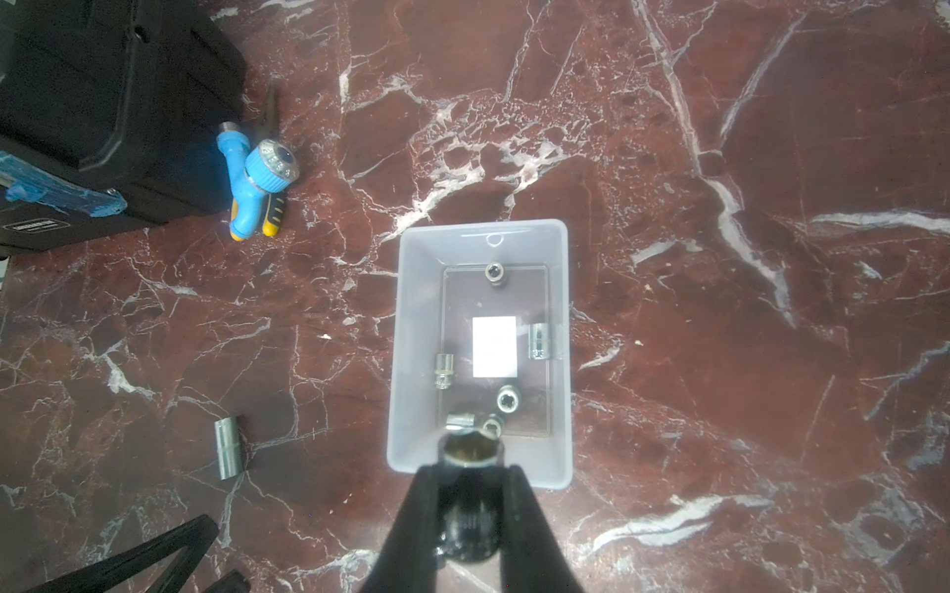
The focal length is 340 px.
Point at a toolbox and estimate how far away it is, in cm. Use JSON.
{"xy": [103, 103], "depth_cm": 24.2}
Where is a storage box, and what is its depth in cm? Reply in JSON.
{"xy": [413, 360], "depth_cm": 23.7}
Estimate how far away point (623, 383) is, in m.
0.249
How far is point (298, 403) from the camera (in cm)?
30.4
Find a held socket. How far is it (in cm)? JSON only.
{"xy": [473, 451], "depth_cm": 8.2}
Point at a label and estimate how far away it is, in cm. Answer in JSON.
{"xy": [495, 346], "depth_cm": 27.2}
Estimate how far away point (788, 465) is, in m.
0.219
